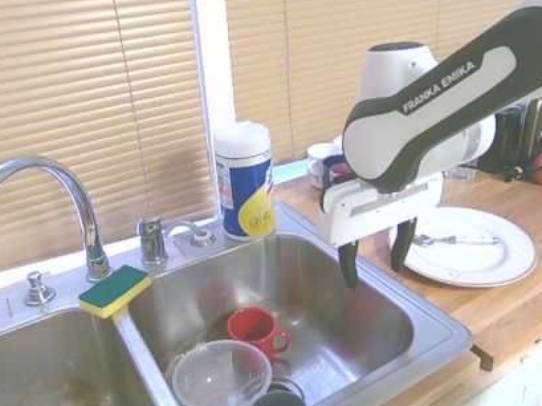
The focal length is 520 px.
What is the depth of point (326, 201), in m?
0.672
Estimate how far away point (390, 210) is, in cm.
71.9
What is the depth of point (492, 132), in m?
0.577
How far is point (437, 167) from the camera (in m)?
0.552
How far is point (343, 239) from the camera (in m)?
0.694
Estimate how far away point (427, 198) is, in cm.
75.0
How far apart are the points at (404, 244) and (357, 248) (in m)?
0.094
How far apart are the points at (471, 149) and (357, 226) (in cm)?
19.3
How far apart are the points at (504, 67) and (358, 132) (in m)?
0.162
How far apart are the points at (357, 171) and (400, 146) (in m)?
0.067
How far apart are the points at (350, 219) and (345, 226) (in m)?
0.011
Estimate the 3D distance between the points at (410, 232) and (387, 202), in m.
0.088
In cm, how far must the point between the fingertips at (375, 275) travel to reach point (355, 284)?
4.9
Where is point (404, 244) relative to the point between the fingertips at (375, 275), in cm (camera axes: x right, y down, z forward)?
4.1, -4.7, -1.0
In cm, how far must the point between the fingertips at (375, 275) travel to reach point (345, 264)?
6.5
